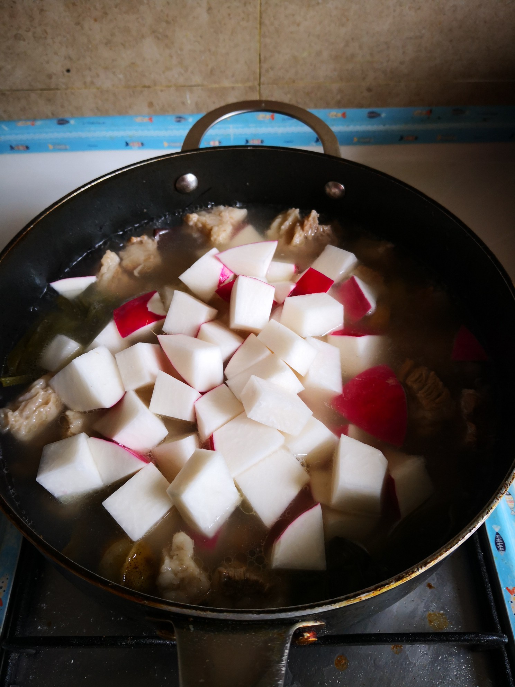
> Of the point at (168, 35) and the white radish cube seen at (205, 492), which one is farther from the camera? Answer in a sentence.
It would be the point at (168, 35).
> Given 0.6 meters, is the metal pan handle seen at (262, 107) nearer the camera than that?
yes
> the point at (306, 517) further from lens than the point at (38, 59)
no
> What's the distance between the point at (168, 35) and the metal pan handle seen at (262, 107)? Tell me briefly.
0.108 meters
